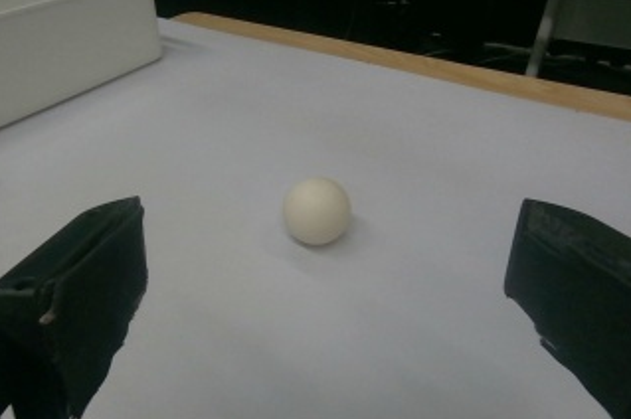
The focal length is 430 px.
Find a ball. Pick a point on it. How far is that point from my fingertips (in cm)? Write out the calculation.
Where the fingertips would meet: pixel (316, 222), depth ≈ 11.2 cm
Ball: pixel (317, 212), depth ≈ 24.0 cm
Forward = object depth - fingertip depth = 24.0 - 11.2 = 12.8 cm
Right of the fingertips ≈ 1.1 cm
Down from the fingertips ≈ 0.2 cm
Straight-line distance = √(forward² + right² + down²) = √(12.8² + 1.1² + 0.2²) = 12.8 cm
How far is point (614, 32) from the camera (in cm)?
140.7
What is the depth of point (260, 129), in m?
0.38
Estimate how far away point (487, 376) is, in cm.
19.6
